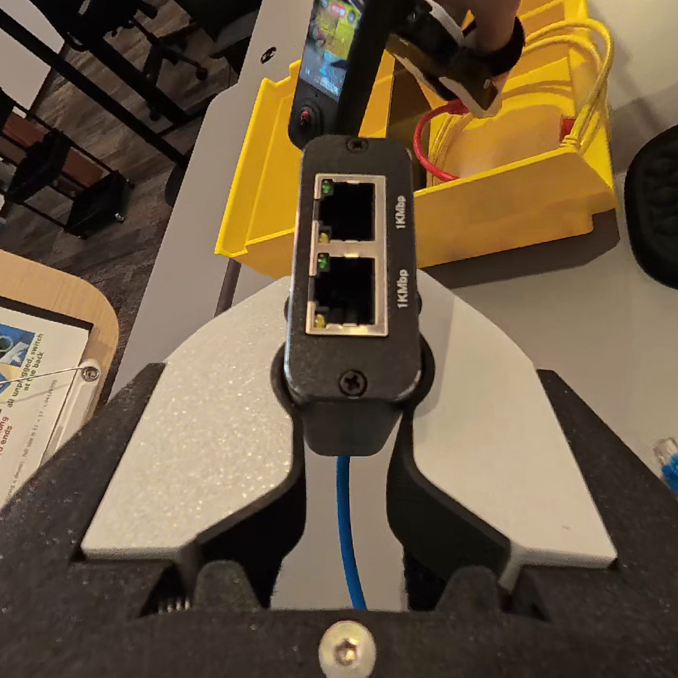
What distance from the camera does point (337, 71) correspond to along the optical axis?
10.16 inches

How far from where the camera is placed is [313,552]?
1.201 ft

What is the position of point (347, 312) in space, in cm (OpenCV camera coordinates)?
(0.2, -0.5, 8.6)

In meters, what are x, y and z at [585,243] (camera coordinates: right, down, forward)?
(0.176, -0.069, 0.336)

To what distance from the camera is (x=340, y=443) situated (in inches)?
4.04

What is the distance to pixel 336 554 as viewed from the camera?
13.99 inches

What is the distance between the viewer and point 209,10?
3.905 ft

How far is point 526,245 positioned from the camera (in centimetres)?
35.9

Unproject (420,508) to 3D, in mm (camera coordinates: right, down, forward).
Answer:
(12, 24, 71)

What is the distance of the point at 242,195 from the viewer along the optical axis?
434mm

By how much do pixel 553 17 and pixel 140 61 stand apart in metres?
3.868

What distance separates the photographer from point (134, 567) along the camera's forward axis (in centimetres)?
6.3

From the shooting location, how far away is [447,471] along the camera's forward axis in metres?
0.074
